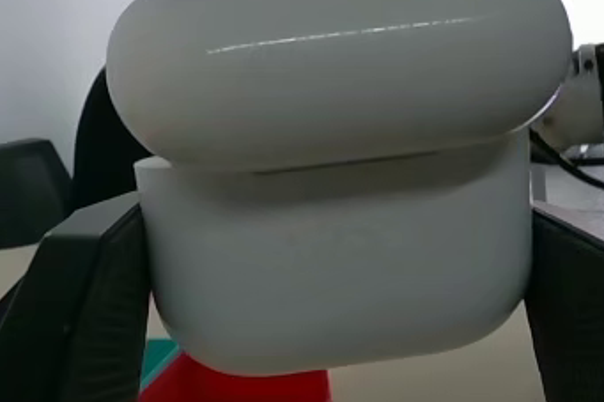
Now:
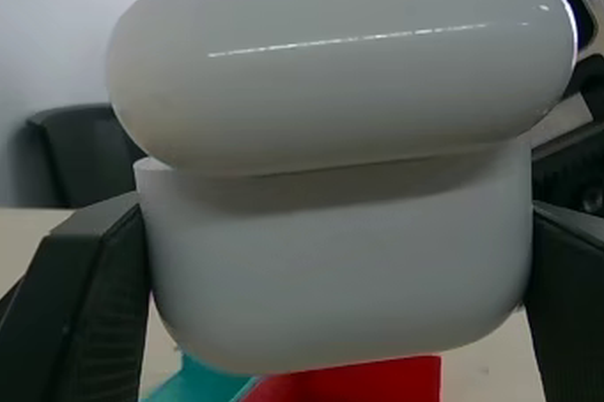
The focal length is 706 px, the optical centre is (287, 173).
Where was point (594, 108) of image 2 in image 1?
hidden
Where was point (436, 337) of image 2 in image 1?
on the gripper
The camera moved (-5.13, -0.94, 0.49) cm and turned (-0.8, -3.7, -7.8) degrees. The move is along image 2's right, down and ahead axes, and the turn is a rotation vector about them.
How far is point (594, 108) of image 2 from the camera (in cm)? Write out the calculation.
Same point in image 1: hidden, so can't triangulate
Depth ≈ 17.2 cm
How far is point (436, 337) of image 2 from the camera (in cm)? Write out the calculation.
Same point in image 1: it moves with the camera, so can't triangulate
Depth ≈ 9.0 cm
